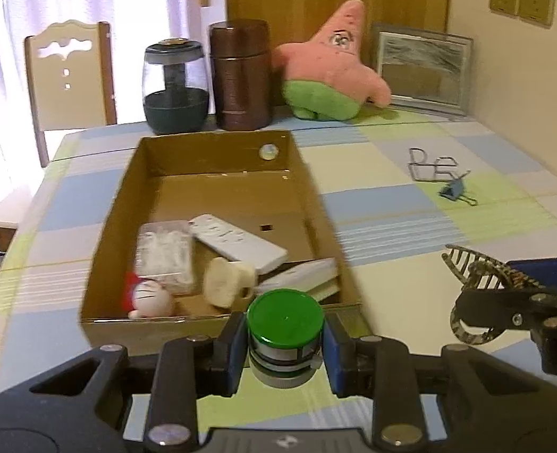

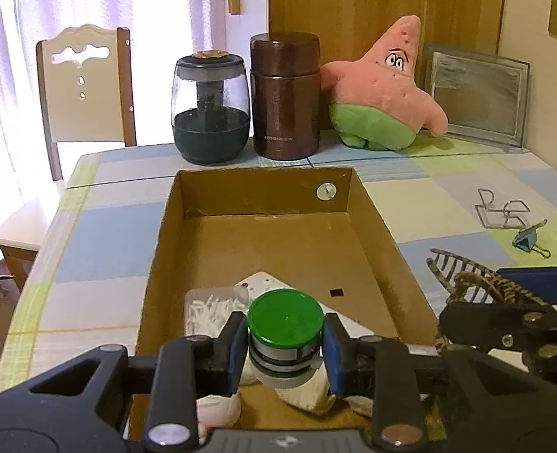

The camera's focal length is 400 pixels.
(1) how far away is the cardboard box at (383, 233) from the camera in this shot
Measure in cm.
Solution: About 38.4 centimetres
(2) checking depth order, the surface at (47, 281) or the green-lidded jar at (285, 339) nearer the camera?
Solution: The green-lidded jar at (285, 339)
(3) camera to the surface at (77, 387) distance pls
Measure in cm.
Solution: About 7.9 centimetres
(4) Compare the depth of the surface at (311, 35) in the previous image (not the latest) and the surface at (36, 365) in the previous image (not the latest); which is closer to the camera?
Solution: The surface at (36, 365) in the previous image (not the latest)
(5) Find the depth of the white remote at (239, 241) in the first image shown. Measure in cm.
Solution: About 40.2 centimetres
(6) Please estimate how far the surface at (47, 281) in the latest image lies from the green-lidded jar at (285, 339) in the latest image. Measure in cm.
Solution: About 35.8 centimetres
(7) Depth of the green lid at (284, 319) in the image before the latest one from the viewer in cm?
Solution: About 14.4 centimetres
